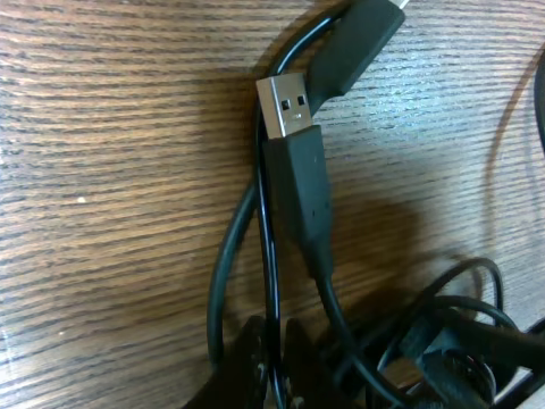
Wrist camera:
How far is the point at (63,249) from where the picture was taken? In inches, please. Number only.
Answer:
3.2
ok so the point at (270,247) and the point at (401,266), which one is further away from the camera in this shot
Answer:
point at (401,266)
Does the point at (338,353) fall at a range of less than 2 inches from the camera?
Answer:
No
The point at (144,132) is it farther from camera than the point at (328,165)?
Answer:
No
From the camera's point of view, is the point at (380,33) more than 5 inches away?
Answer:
No
